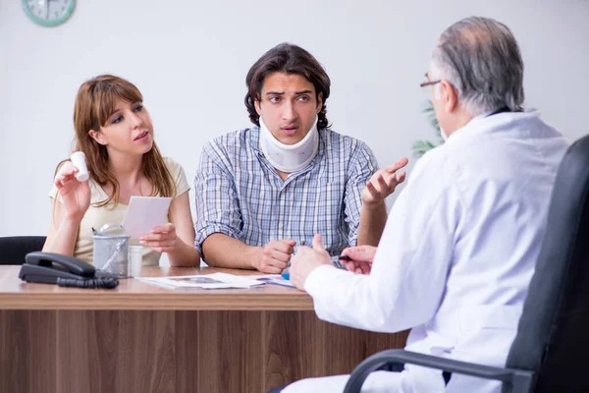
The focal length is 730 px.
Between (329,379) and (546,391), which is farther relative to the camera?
(329,379)

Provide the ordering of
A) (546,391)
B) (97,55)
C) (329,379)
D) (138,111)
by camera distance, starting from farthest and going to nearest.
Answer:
1. (97,55)
2. (138,111)
3. (329,379)
4. (546,391)

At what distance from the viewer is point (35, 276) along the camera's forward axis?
1.82m

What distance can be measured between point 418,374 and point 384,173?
2.62 feet

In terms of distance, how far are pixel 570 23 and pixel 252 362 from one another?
3491mm

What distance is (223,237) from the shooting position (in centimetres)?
253

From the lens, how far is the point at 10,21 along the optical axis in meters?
4.41

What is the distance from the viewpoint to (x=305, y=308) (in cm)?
173

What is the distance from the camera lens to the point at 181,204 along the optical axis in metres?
2.75

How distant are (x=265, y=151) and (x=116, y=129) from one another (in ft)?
1.82

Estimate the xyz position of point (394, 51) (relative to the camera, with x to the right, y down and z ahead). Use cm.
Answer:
(61, -89, 452)

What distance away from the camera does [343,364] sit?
2090mm

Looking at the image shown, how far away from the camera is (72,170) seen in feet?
7.21

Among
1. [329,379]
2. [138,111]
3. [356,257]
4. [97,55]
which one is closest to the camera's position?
[329,379]

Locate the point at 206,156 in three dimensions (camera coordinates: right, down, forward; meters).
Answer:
(-0.33, -0.15, 2.77)

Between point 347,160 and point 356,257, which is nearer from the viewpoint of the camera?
point 356,257

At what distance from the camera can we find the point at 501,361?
125 cm

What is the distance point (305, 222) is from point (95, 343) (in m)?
0.95

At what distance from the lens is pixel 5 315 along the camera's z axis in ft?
6.67

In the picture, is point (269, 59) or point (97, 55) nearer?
point (269, 59)

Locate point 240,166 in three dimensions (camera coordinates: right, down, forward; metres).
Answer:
(-0.20, -0.11, 2.78)

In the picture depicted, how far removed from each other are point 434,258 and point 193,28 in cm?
348

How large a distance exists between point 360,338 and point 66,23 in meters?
3.17
